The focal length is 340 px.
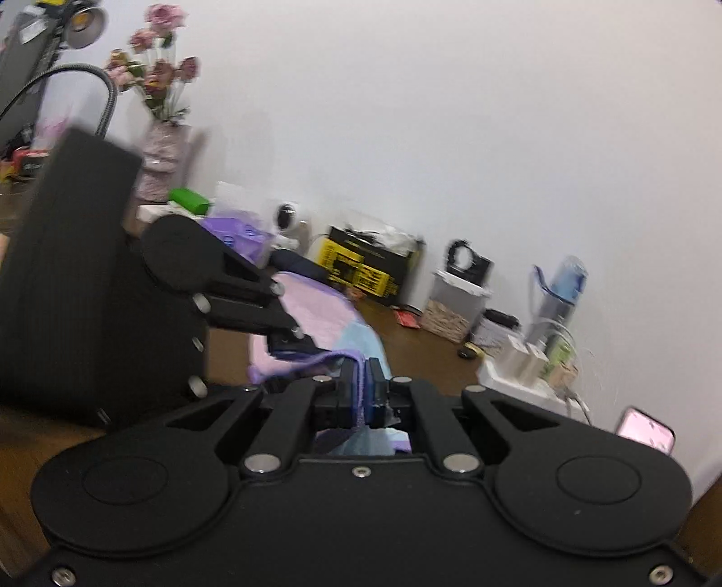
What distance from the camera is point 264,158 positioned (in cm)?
78.1

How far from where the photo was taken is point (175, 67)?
60.8 cm

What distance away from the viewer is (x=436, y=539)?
3.8 cm

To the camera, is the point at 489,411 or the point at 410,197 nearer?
the point at 489,411

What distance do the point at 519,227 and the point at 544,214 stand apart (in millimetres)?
61

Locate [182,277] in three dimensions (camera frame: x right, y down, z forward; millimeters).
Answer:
(-81, -5, 135)

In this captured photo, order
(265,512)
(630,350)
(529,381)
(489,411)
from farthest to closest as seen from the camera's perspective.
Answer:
(630,350)
(529,381)
(489,411)
(265,512)

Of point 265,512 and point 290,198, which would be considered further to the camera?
point 290,198

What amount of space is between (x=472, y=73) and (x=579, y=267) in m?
0.461

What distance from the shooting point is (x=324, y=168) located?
0.737 m

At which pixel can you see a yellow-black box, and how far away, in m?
[366, 271], 0.666 m

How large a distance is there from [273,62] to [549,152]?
0.711 m

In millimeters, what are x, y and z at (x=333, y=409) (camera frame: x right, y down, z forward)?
(-9, 36, 95)

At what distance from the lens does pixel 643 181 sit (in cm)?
49.6

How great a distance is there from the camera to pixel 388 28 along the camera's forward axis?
618mm

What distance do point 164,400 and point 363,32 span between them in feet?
2.788

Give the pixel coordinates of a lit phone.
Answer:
(645, 434)

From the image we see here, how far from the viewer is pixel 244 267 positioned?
0.568ft

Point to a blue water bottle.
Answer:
(564, 289)

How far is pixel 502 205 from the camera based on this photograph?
62.7 centimetres
